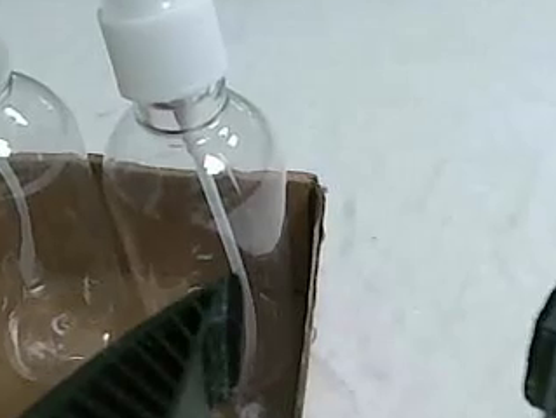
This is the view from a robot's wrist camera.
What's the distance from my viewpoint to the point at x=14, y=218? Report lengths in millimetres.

The depth is 194 millimetres.

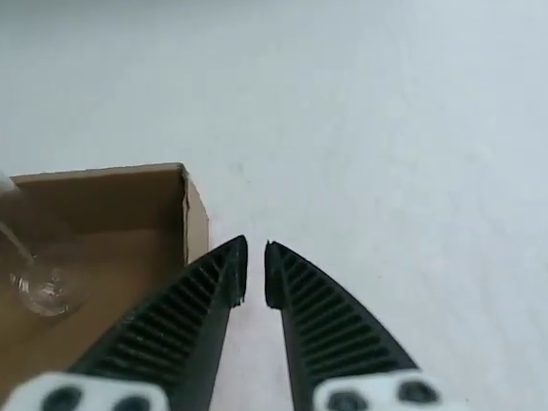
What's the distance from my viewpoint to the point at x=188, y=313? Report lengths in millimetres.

The depth is 103 millimetres.

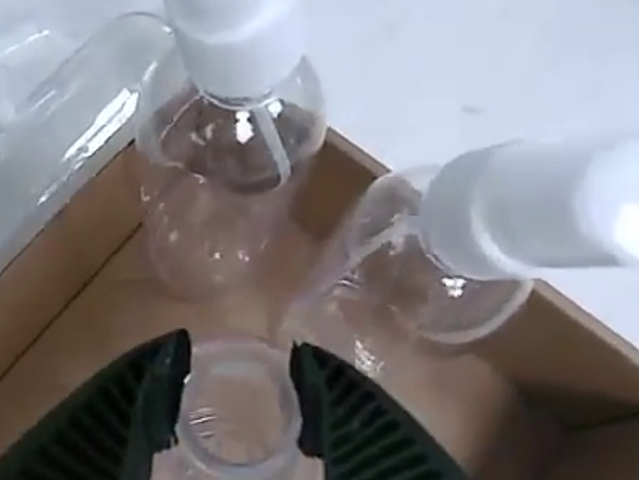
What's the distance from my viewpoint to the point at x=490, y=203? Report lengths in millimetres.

The depth is 117 millimetres.

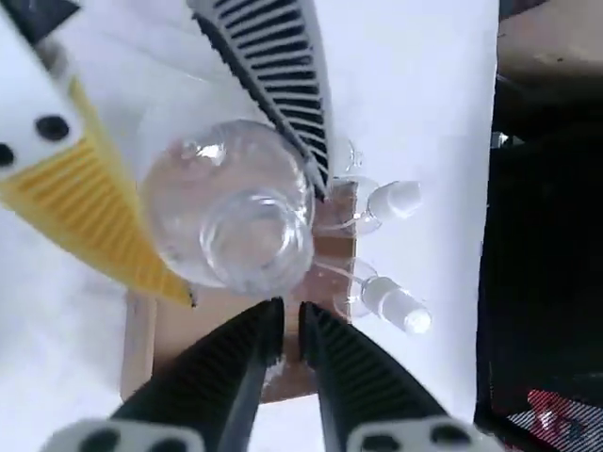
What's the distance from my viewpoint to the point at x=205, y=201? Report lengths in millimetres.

The depth is 101 millimetres.

